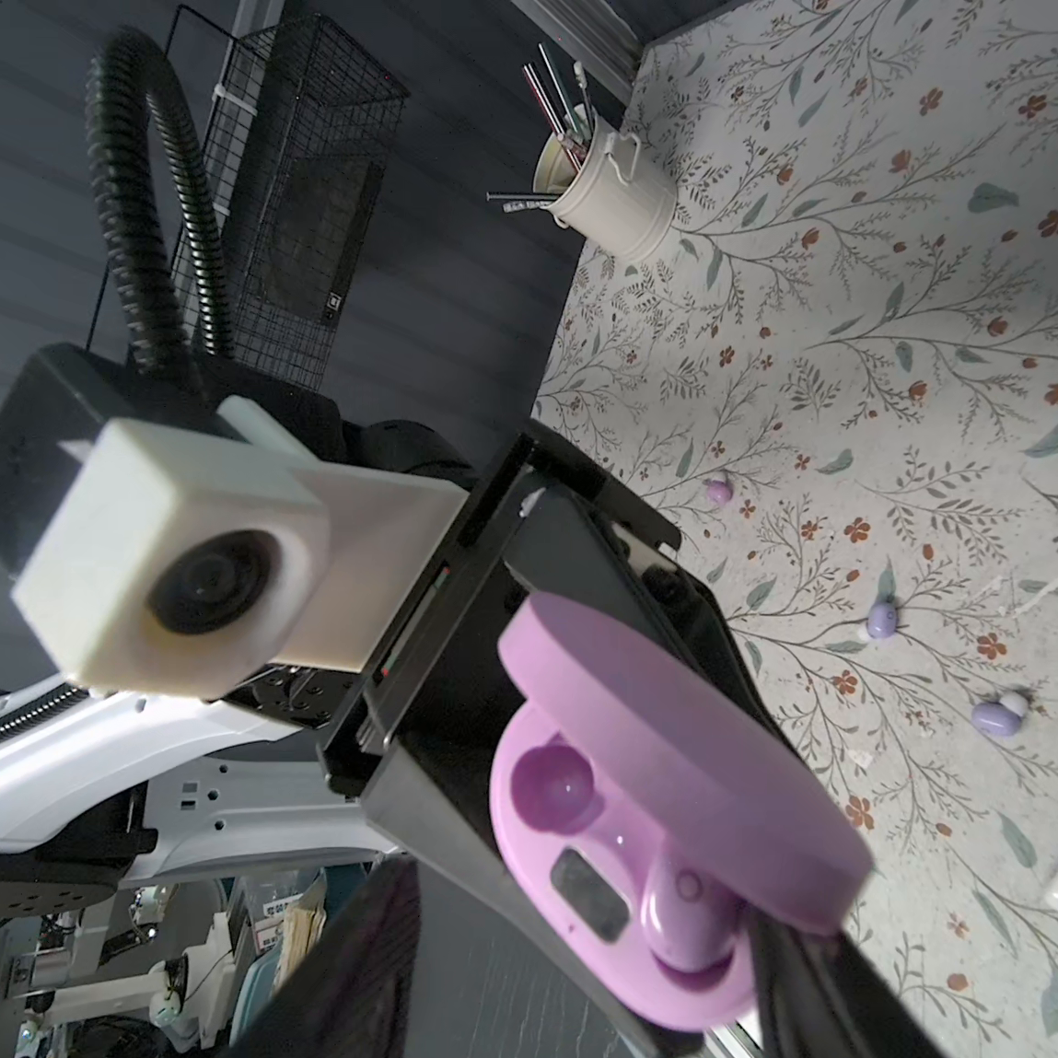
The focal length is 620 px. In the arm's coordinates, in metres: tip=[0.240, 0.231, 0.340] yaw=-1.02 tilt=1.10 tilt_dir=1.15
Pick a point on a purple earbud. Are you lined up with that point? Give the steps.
Purple earbud: at (688, 911)
Where the gripper would land, going straight down: (599, 895)
Error right in the picture ≈ 0.016 m
Error up in the picture ≈ -0.001 m
Picture right, in the arm's axes = (cos(yaw), sin(yaw)) = (cos(-1.02), sin(-1.02)) = (0.523, -0.852)
Picture up, in the arm's axes = (-sin(yaw), cos(yaw)) = (0.852, 0.523)
Move = error right · picture right + error up · picture up = 0.016 · (0.523, -0.852) + (-0.001) · (0.852, 0.523) = (0.008, -0.014) m
Target = tip + move = (0.240, 0.231) + (0.008, -0.014) = (0.248, 0.217) m
Distance to move = √(0.008² + (-0.014)²) = 0.016 m
Lined up (within 0.02 m)? 0.016 < 0.02, so yes
